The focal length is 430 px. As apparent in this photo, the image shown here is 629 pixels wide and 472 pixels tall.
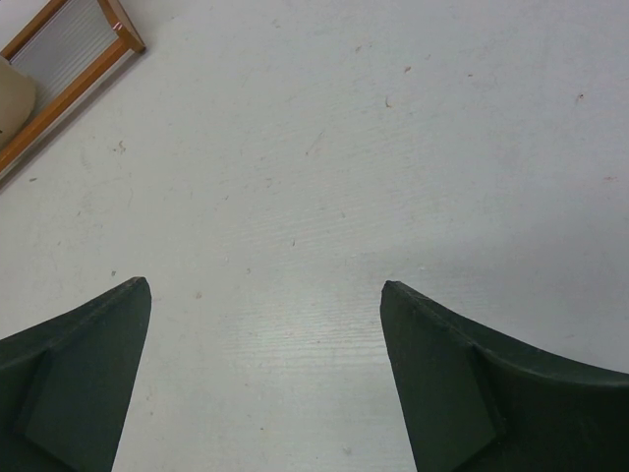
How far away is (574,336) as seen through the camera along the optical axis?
8.74 inches

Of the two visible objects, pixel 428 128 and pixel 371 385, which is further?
pixel 428 128

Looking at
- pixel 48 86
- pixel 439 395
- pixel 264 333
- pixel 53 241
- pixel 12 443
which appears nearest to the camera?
pixel 12 443

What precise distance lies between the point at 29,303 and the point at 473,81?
16.24 inches

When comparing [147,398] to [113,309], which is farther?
[147,398]

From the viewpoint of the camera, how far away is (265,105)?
0.343 metres

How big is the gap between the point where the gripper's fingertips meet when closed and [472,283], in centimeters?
14.4

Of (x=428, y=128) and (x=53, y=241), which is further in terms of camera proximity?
(x=53, y=241)

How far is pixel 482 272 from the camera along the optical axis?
0.809ft

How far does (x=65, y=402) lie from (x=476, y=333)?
0.293ft

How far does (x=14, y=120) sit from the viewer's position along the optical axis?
42.5cm

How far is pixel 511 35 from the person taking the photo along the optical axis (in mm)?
286

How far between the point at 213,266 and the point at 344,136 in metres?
0.135

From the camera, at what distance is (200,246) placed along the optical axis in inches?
12.71

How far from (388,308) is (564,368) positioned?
2.60 inches

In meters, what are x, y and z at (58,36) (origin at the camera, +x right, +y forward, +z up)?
(-0.314, 0.490, 0.245)

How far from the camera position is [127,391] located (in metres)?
0.122

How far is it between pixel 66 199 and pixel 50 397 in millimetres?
386

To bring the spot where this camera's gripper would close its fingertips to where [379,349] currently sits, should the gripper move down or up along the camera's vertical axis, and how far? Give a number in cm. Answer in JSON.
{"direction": "down", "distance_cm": 4.8}

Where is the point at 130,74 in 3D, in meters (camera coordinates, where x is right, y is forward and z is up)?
(-0.191, 0.424, 0.168)

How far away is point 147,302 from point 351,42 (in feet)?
0.886

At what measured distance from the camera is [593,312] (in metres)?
0.223

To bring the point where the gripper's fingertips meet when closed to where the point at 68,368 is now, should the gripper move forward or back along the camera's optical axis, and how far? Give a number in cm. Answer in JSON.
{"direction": "back", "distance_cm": 6.4}

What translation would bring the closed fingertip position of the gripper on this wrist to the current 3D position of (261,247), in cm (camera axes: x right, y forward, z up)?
(-2.0, 15.5, 1.0)

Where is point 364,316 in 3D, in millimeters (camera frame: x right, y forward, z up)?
(29, 262, -48)

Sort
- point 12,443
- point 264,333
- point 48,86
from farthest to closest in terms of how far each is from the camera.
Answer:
1. point 48,86
2. point 264,333
3. point 12,443

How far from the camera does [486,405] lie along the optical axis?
0.262 ft
